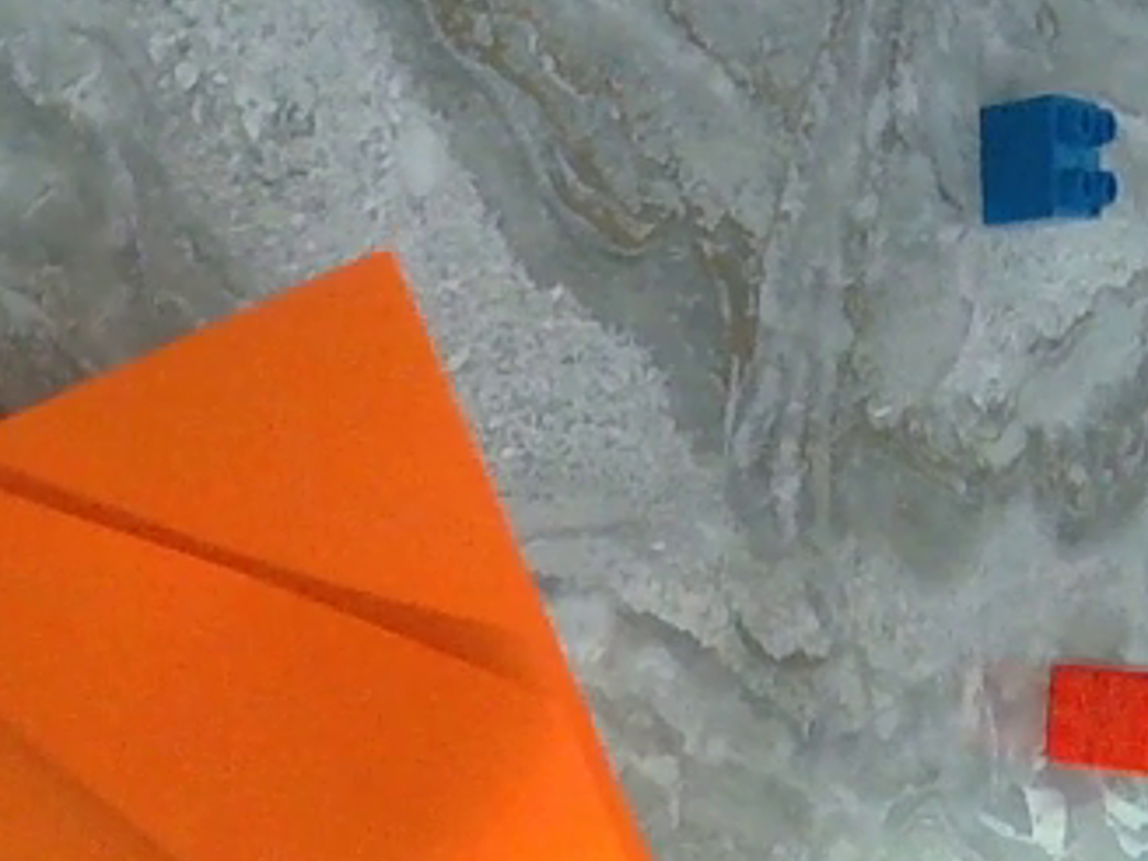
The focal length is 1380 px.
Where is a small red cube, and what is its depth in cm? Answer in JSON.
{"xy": [1135, 715], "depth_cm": 39.6}
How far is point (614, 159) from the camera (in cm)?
26.8
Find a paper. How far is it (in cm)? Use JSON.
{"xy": [267, 701], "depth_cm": 17.2}
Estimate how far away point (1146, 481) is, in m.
0.457
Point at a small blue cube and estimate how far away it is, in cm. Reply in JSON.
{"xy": [1048, 159], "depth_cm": 35.7}
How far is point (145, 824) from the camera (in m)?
0.174
